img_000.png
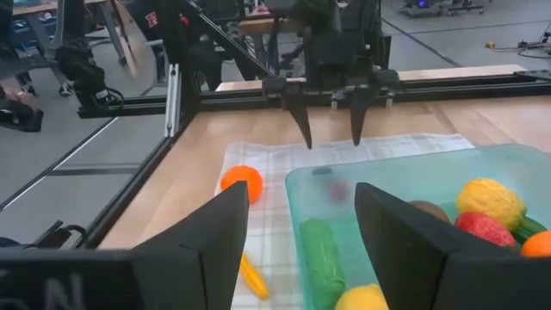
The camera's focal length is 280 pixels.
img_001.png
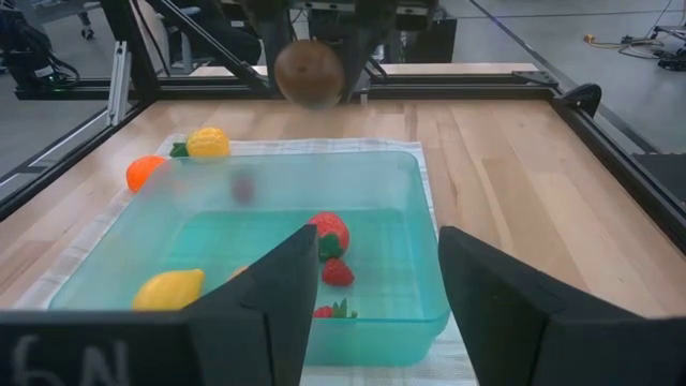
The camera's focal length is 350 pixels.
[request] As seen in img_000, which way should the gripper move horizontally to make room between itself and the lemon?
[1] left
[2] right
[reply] 1
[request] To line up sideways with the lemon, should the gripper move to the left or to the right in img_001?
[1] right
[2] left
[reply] 2
